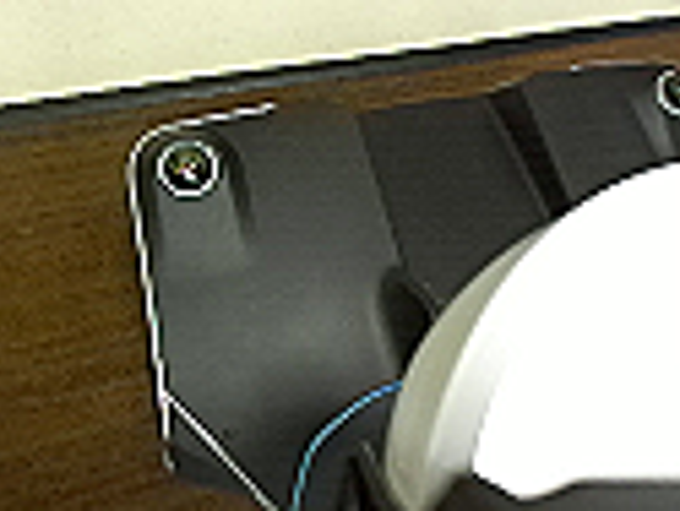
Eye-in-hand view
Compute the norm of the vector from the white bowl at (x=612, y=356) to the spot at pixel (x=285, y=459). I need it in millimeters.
302
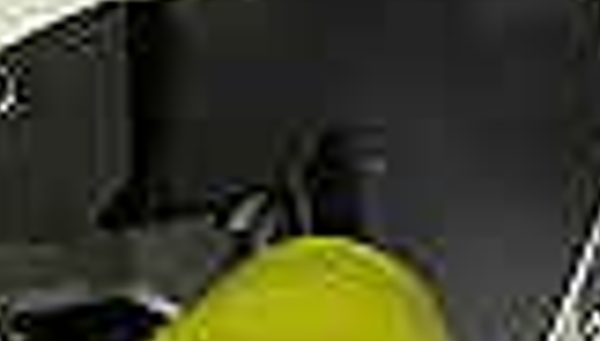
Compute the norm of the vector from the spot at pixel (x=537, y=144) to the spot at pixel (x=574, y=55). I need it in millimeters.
64
